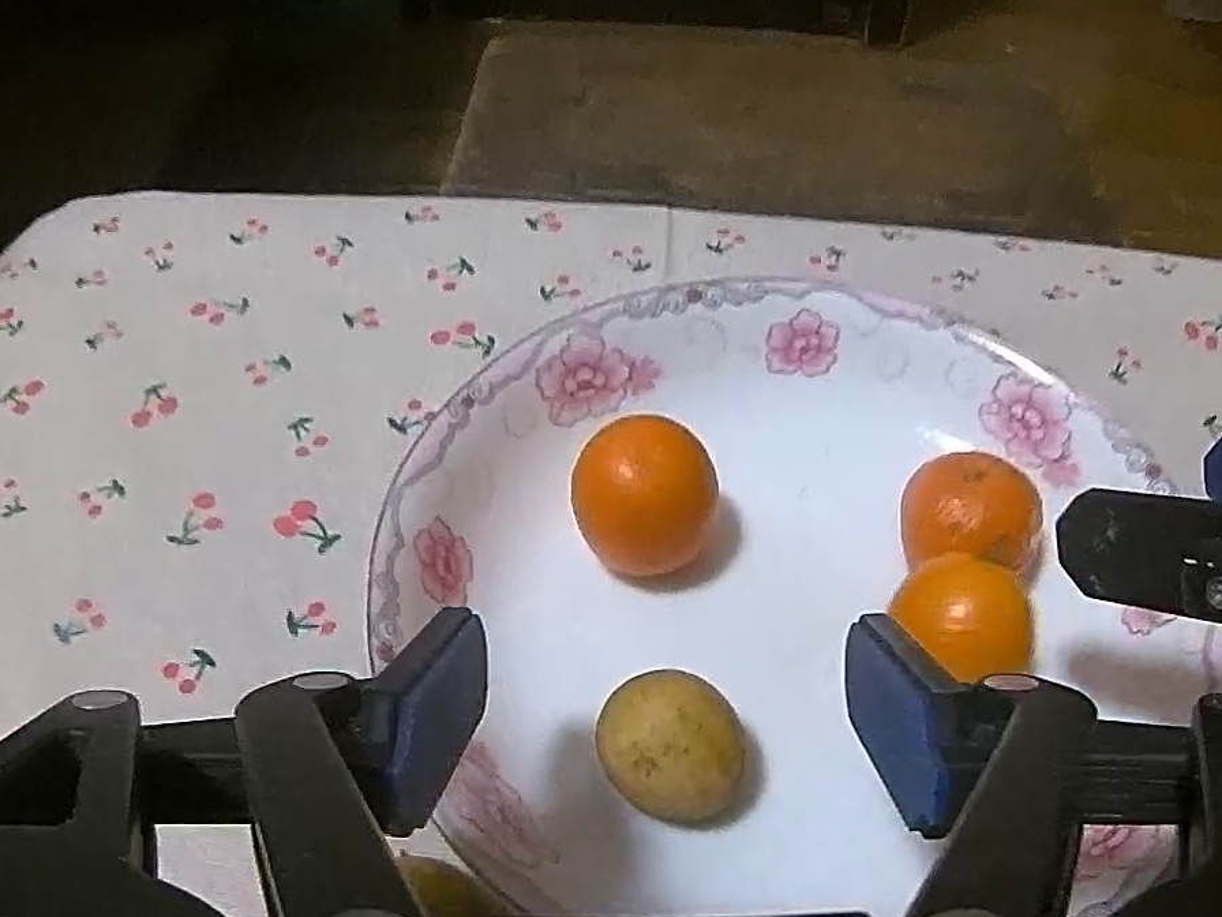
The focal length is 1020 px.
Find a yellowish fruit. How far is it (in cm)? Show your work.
Position in the image: (673, 745)
Edges: (595, 747), (745, 747)
Span in the image = 745 - 595 = 150 px
Physical span: about 2.8 cm
Depth = focal length * physical span / span in the image = 1020 * 2.8 / 150 = 19.0 cm
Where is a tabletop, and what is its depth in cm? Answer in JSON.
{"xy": [131, 438], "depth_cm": 25.4}
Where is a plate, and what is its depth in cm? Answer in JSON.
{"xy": [813, 356], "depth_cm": 26.7}
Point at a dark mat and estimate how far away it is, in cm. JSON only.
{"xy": [758, 138], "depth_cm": 40.8}
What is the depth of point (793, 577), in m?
0.235
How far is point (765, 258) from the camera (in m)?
0.321
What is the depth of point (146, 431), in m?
0.257
